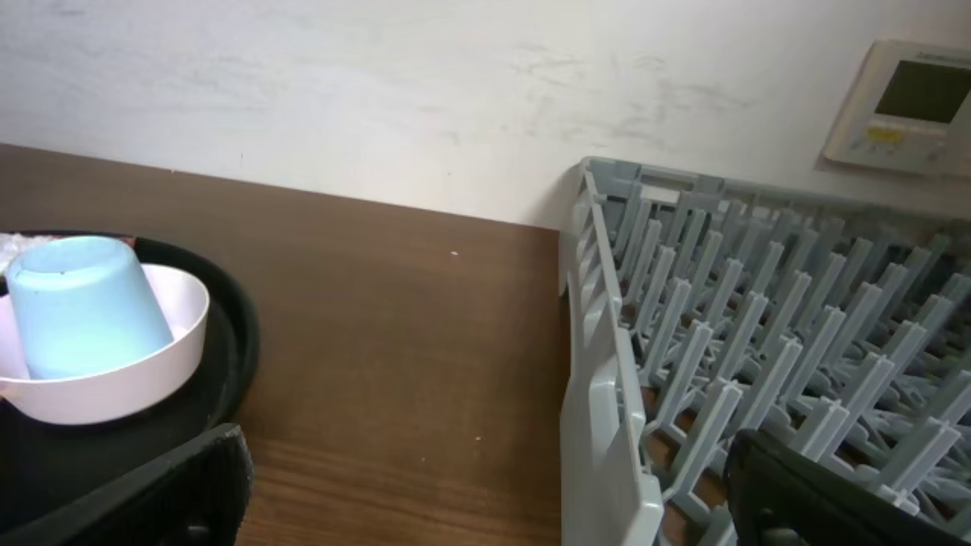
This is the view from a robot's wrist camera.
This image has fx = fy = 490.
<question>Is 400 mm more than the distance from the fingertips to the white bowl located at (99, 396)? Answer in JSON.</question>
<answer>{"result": true}</answer>
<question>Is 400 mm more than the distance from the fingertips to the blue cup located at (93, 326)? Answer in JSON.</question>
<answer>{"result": true}</answer>
